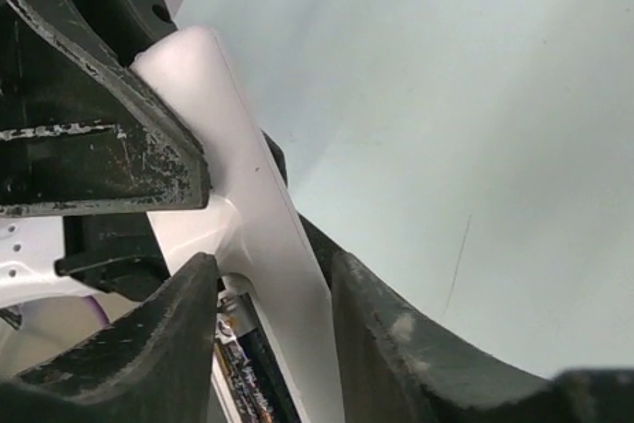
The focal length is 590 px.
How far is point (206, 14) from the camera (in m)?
0.62
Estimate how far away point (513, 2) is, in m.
0.40
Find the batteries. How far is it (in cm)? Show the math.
Location: (260, 397)
Endpoints: (230, 393), (280, 373)
Span in the image = √((280 − 230)² + (393 − 373)²) = 54 px
Real span ≈ 1.5 cm
Depth = focal length × real span / span in the image = 590 × 1.5 / 54 = 16.4 cm
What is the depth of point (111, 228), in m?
0.41
